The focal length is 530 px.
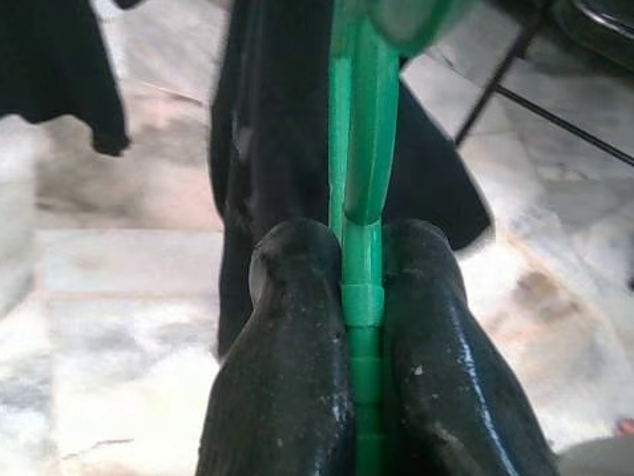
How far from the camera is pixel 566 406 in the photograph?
87.4cm

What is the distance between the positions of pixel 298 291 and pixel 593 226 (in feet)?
3.646

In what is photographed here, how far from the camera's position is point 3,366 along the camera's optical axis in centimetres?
75.3

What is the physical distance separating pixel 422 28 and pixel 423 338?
0.050 metres

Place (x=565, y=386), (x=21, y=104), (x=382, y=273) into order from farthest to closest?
(x=565, y=386)
(x=21, y=104)
(x=382, y=273)

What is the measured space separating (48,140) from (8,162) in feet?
0.252

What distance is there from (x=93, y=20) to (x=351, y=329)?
2.241 ft

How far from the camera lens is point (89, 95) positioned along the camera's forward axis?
0.733 meters

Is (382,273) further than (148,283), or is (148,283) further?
(148,283)

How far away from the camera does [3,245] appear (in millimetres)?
832

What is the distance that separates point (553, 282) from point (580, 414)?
228mm

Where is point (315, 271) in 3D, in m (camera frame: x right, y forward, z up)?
(0.000, 0.076, -0.005)

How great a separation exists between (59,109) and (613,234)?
1.017 meters

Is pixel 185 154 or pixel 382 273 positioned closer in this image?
pixel 382 273

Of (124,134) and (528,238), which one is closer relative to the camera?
(124,134)

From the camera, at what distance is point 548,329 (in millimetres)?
928

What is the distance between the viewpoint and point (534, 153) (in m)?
1.090

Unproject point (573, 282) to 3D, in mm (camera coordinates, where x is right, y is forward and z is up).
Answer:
(468, 979, -82)

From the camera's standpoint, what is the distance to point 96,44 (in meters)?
0.661

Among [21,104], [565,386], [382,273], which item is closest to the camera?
[382,273]

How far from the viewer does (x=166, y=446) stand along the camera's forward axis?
0.755 meters

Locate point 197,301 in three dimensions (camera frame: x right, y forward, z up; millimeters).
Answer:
(-193, 844, -101)

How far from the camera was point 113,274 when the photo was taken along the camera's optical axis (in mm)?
837
